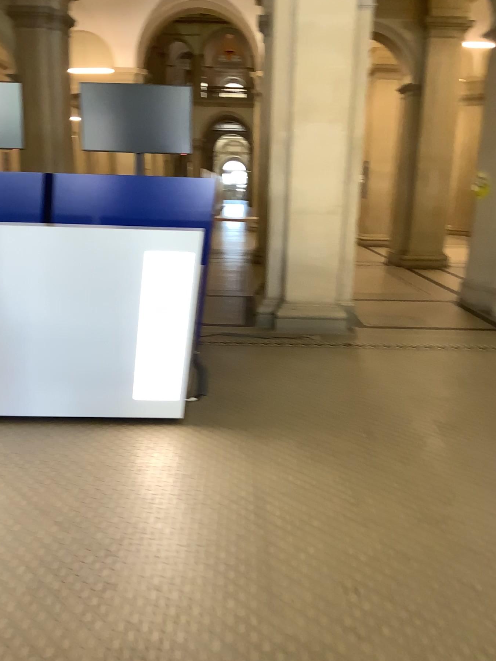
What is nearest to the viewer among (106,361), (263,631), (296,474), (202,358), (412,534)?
(263,631)

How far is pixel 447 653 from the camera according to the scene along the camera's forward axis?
1.84 meters

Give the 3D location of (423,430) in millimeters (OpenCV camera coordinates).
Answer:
(1057, 604, 3548)

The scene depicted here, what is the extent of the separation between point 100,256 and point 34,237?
0.37 m

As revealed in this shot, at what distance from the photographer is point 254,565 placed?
2234 mm

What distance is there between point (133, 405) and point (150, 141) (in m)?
2.43

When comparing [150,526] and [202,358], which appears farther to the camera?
[202,358]

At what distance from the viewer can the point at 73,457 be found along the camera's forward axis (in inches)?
121

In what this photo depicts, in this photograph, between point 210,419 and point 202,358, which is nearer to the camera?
point 210,419

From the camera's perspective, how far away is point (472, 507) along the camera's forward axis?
8.89 ft

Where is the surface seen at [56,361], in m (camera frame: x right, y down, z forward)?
(-1.12, 0.18, 3.42)

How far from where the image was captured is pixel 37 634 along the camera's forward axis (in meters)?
1.87

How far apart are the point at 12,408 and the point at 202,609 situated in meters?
2.01

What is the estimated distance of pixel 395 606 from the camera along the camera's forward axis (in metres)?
2.04

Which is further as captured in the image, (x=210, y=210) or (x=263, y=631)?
(x=210, y=210)

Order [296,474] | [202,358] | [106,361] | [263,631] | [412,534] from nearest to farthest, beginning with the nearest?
[263,631] → [412,534] → [296,474] → [106,361] → [202,358]

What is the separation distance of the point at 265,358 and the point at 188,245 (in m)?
1.79

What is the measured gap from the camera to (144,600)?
79.9 inches

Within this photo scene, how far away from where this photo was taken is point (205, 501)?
2.67 metres

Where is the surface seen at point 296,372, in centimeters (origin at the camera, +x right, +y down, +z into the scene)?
(37, 33, 453)

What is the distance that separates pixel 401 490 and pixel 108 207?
321 centimetres

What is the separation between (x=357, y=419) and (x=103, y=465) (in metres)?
1.58

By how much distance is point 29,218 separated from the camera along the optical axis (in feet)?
15.3
